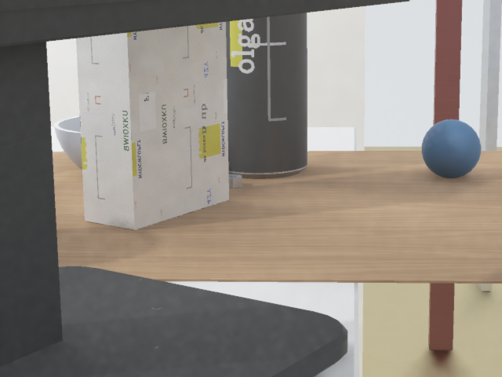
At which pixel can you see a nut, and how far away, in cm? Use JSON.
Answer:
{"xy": [235, 181], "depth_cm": 72.5}

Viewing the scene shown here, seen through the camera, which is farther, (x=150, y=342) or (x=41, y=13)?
(x=150, y=342)

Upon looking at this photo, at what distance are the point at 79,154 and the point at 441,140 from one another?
0.240 m

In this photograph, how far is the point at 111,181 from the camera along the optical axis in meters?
0.624

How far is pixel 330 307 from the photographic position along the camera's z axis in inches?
19.25

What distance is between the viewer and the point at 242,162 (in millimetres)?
750

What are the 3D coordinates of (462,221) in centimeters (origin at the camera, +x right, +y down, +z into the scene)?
(12.2, 1.9, 63.2)

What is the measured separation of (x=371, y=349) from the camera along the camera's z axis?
2.638 meters

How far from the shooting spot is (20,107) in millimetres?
392

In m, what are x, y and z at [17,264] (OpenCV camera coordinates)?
(-0.085, 0.028, 0.400)

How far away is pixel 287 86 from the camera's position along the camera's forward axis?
741mm

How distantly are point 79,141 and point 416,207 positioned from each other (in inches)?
8.87

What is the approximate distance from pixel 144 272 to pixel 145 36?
14.3cm

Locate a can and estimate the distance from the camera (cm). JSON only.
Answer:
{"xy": [267, 96], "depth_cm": 73.8}

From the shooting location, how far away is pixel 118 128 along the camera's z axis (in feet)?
2.010

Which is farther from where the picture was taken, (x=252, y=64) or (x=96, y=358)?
(x=252, y=64)

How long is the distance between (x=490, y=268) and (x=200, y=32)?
0.225 meters

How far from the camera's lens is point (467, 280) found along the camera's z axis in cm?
52.1

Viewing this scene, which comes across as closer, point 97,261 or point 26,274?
point 26,274
